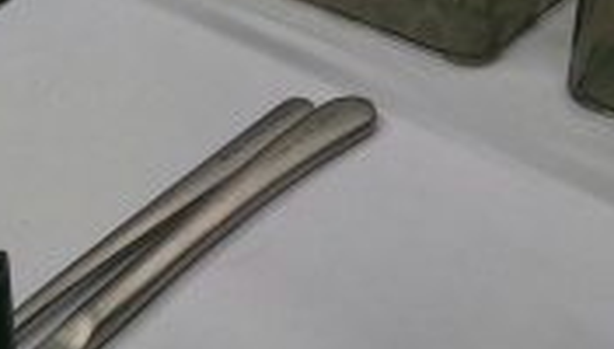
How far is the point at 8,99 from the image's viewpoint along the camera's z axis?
0.28 m

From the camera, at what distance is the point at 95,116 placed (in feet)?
0.85

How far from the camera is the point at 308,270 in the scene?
19.5cm

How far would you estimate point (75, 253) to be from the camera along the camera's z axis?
21.2 centimetres

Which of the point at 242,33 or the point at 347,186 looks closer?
the point at 347,186

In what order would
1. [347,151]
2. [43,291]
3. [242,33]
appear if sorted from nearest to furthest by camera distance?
[43,291] → [347,151] → [242,33]

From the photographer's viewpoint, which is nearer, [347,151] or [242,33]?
[347,151]

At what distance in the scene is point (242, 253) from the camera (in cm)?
20.3

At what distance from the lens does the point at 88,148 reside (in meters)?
0.25

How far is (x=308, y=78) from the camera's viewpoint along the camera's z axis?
0.844 feet

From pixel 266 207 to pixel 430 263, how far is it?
1.98 inches

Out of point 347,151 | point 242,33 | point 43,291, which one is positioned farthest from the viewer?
point 242,33

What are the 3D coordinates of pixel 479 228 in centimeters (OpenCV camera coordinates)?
(4.5, 1.4, 19.7)

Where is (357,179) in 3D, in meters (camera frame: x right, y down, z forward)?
(0.014, 0.002, 0.217)

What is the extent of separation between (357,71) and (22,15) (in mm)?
154

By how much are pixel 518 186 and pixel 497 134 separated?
23 millimetres

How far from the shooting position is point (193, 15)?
0.978 ft

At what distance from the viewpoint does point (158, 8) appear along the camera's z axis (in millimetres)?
307

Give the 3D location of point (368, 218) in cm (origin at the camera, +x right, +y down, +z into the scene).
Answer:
(1.7, 1.2, 20.6)

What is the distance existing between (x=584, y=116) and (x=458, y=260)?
6.6cm

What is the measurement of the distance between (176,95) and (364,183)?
8.1cm

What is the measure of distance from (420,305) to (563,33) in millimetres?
122

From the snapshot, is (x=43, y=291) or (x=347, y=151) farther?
(x=347, y=151)
